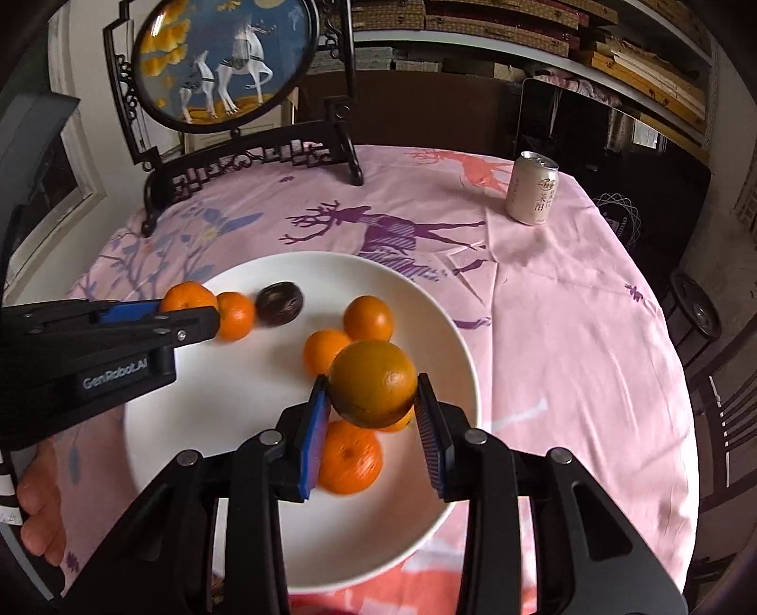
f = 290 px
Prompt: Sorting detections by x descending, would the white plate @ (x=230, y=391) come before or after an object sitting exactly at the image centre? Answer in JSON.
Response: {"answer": "after"}

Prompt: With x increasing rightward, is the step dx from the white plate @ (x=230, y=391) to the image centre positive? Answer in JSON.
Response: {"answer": "yes"}

